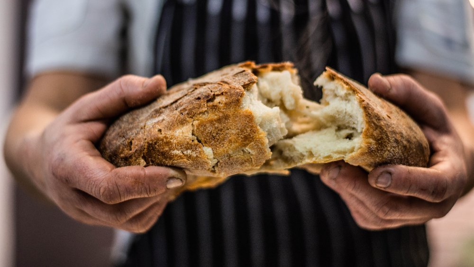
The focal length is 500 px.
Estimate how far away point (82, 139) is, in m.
0.395
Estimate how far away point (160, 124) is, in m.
0.371
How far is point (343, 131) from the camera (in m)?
0.392
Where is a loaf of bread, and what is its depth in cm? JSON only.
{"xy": [262, 125], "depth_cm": 36.8}
